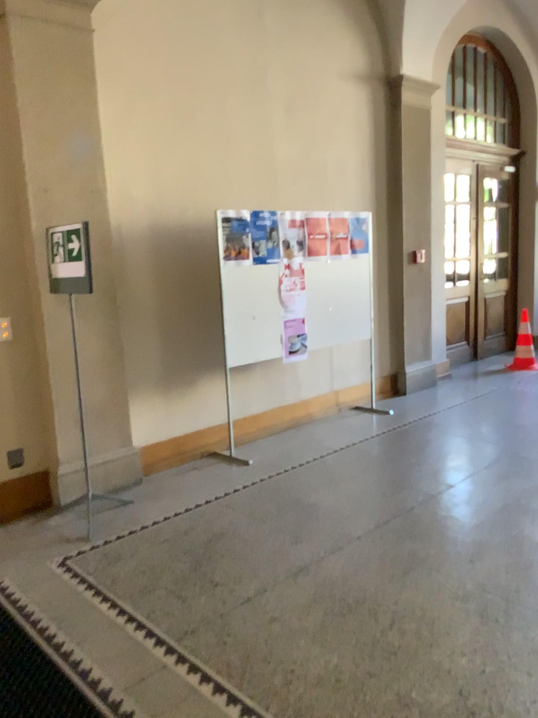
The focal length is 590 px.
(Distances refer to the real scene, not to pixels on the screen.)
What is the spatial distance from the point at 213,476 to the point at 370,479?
1115 millimetres

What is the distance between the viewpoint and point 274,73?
194 inches

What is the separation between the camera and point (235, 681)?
2.20 meters

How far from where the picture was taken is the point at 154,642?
2443 mm

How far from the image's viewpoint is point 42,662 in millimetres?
2359

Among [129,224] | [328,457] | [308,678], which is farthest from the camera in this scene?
[328,457]

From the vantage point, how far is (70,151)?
12.4ft

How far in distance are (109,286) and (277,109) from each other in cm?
217

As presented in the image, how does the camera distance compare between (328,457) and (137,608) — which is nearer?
(137,608)

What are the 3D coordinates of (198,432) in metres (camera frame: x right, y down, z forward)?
(-0.55, 0.65, 4.77)

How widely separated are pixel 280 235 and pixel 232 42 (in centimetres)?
155

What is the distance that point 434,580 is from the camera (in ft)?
9.18

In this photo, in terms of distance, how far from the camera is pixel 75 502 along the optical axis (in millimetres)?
3939

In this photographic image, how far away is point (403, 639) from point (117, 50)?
3940 mm

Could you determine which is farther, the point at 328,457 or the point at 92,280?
the point at 328,457

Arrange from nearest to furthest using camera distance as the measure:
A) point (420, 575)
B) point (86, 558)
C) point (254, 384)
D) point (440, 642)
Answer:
point (440, 642) → point (420, 575) → point (86, 558) → point (254, 384)

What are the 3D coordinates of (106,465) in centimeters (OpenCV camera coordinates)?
(-112, 79, 412)

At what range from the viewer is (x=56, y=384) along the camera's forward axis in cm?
385

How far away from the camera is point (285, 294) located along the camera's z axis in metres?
4.91

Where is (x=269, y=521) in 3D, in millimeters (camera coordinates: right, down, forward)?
(7, 1010, 3514)

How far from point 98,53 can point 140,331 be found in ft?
6.21

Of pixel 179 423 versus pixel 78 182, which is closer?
pixel 78 182

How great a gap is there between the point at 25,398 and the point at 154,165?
1.88 meters
